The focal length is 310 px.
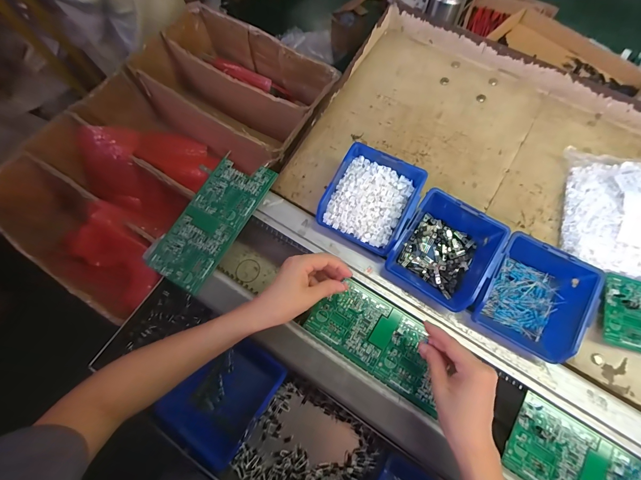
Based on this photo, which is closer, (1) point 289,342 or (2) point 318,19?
(1) point 289,342

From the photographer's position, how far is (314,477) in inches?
16.50

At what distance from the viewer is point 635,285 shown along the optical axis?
0.429m

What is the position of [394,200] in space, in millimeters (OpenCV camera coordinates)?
(107, -57, 450)

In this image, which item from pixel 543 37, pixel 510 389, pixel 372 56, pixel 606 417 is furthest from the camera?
pixel 543 37

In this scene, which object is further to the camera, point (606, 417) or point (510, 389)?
point (510, 389)

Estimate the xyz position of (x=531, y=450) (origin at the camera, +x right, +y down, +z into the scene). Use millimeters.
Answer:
(259, 259, 383)

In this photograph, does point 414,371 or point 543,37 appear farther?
point 543,37

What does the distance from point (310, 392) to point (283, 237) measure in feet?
0.758

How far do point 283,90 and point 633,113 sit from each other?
25.57 inches

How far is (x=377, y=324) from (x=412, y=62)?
1.516 feet

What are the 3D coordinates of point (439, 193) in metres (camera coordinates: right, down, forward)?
(0.165, -0.064, 0.432)

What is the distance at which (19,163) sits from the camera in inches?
22.87

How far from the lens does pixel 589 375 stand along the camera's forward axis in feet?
1.347

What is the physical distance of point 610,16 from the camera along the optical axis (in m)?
1.573

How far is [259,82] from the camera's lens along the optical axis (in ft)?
2.226

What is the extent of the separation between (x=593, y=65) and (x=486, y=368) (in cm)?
73.7

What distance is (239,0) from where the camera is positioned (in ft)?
4.450

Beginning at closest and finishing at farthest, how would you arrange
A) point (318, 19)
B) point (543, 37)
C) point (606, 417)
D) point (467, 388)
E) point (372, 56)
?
1. point (467, 388)
2. point (606, 417)
3. point (372, 56)
4. point (543, 37)
5. point (318, 19)

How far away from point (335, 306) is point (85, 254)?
20.02 inches

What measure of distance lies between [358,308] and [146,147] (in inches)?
19.39

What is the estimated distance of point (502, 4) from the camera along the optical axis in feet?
3.304

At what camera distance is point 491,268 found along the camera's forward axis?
1.310 feet
